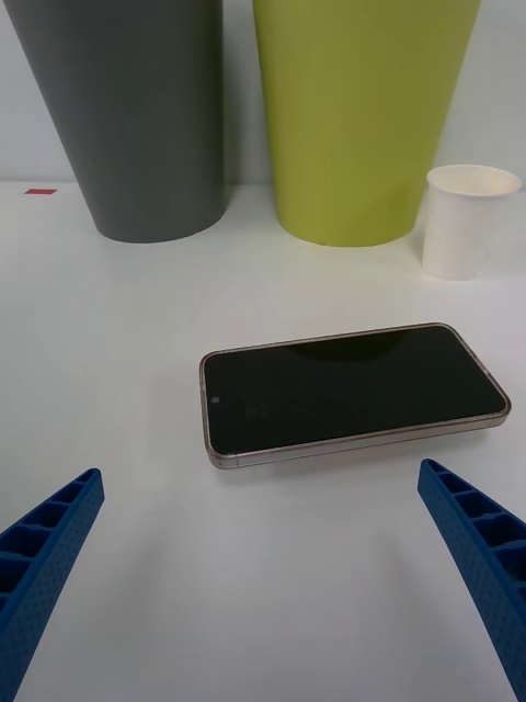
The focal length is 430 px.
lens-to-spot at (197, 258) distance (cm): 43.8
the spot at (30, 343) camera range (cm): 34.4
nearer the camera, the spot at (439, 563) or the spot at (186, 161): spot at (439, 563)
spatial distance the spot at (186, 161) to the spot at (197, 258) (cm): 9.6
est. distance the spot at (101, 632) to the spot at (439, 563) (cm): 15.8
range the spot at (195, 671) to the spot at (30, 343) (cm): 27.0
